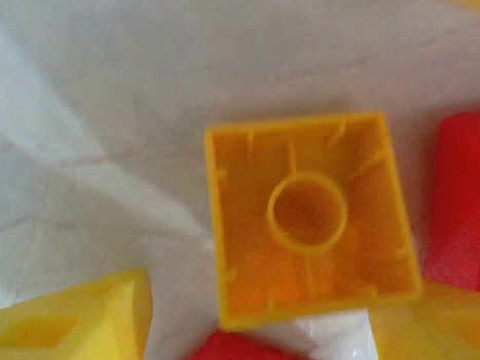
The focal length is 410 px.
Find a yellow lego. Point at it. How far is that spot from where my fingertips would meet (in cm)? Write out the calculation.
Where the fingertips would meet: at (260, 289), depth ≈ 9.3 cm
Yellow lego: at (311, 234), depth ≈ 7.2 cm
Forward = object depth − fingertip depth = 7.2 − 9.3 = -2.1 cm
Right of the fingertips ≈ 0.9 cm
Down from the fingertips ≈ -1.8 cm
Straight-line distance = √(forward² + right² + down²) = √((-2.1)² + 0.9² + (-1.8)²) = 2.9 cm
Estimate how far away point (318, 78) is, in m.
0.075
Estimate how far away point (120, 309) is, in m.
0.074
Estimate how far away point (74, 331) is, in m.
0.064
